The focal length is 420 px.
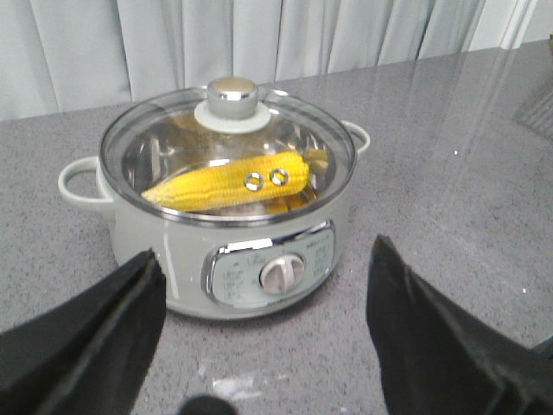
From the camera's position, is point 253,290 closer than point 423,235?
Yes

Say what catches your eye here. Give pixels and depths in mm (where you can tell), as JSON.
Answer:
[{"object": "corn", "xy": [229, 183], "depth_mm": 431}, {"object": "pot", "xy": [226, 207], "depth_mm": 429}, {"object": "glass lid", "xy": [173, 151]}]

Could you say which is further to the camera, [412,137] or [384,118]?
[384,118]

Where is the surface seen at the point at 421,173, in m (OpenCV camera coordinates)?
(0.213, -0.022, 0.628)

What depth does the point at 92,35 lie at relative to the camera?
25.47 inches

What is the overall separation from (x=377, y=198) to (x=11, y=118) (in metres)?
0.572

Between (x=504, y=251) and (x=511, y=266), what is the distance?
0.99 inches

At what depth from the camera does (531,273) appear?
48.0 cm

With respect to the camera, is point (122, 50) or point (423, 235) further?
point (122, 50)

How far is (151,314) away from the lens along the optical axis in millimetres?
101

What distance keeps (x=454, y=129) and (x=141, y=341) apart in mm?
745

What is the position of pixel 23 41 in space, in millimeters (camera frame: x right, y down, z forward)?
(-362, -210, 609)

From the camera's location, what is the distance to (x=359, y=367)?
0.376 meters

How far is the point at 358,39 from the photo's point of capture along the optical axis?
89.9 centimetres

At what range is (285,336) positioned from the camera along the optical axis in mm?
395

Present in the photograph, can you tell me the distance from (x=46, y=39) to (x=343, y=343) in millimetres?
582

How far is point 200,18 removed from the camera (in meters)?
0.715

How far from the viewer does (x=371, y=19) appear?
0.882 meters
